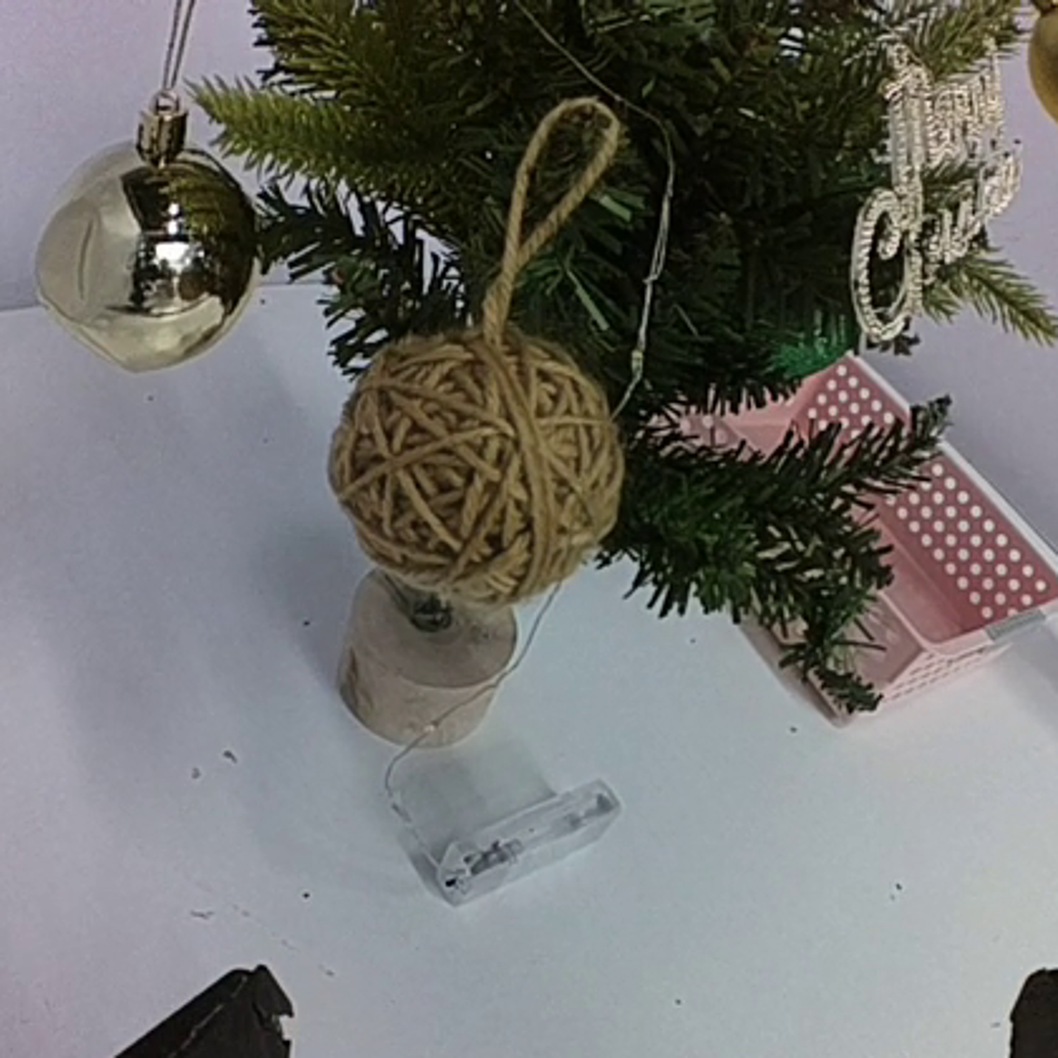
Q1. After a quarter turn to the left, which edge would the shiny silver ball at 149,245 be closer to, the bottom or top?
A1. bottom

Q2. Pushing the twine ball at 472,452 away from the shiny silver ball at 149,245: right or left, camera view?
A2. right

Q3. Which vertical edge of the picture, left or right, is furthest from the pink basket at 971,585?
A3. left

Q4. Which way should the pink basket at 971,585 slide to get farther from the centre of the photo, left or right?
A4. right

